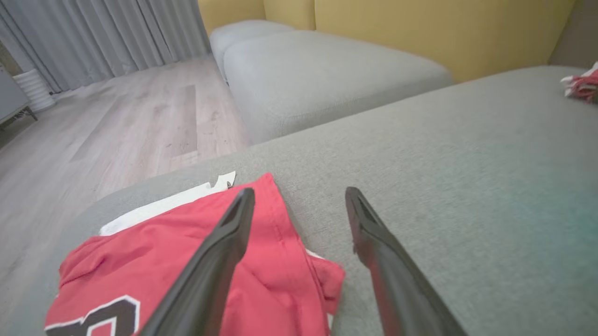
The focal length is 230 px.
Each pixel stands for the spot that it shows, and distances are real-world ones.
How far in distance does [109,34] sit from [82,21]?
0.890ft

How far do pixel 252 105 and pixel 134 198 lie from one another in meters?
0.42

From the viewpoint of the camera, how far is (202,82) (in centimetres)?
196.5

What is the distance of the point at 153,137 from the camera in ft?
4.22

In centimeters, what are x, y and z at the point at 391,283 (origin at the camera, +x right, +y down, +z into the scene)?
(2.7, 3.1, 6.7)

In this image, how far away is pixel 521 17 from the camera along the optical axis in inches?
20.30

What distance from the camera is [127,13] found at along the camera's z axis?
2463 mm

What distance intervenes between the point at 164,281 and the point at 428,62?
0.82 meters

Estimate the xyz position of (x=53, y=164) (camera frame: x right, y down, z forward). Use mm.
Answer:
(-1375, -81, 1206)

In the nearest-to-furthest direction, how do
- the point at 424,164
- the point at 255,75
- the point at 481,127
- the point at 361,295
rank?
the point at 361,295
the point at 424,164
the point at 481,127
the point at 255,75

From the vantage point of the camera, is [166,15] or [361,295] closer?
[361,295]

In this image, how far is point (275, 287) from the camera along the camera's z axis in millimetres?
157

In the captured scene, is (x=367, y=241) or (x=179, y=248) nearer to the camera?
(x=367, y=241)

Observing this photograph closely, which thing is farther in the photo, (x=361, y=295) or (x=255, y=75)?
(x=255, y=75)

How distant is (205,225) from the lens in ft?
0.66

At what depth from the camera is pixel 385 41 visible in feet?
2.87

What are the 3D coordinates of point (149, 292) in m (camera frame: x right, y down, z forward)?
(-0.107, 0.082, 0.159)

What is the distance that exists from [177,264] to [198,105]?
1.62 metres

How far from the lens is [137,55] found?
106.69 inches

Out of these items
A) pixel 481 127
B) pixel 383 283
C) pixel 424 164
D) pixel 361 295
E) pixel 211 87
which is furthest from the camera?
pixel 211 87

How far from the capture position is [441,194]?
22.5 cm

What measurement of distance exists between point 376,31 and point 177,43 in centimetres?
287.3

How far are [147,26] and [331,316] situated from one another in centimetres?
359.3
